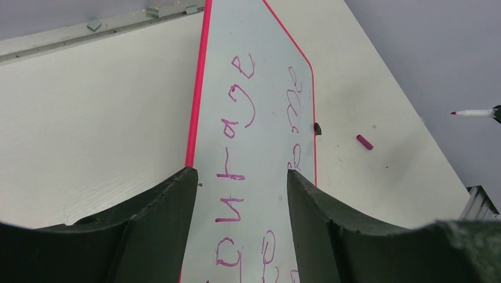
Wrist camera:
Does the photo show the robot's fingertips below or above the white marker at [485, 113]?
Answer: Below.
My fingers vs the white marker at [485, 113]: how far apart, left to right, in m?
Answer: Right: 0.288 meters.
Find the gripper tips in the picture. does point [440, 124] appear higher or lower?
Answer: Higher.
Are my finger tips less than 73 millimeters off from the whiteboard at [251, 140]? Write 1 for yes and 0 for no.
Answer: 0
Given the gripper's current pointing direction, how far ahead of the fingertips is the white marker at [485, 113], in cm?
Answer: Roughly 14.3 centimeters.
